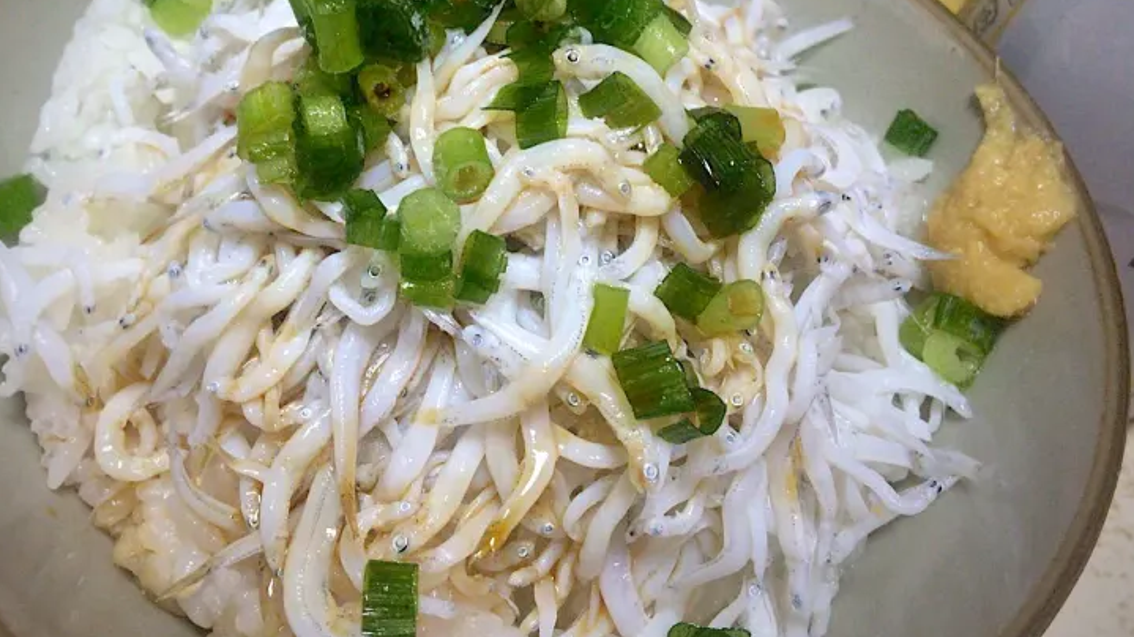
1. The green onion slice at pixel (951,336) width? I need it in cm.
1 centimeter
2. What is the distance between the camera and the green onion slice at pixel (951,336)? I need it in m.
0.18 meters
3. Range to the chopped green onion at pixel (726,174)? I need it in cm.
17 centimeters
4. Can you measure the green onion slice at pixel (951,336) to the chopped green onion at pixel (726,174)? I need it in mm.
40 millimeters
